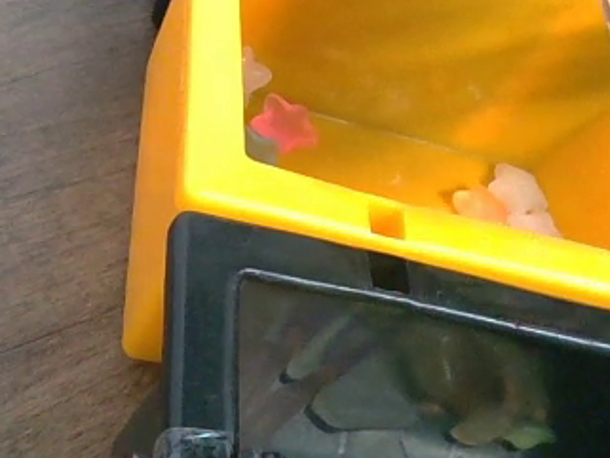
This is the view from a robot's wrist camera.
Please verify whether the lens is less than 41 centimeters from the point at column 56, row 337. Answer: Yes.
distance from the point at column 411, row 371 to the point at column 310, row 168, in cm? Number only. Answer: 10.8
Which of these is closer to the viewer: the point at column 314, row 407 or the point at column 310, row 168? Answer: point at column 314, row 407
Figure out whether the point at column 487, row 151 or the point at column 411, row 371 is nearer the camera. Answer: point at column 411, row 371
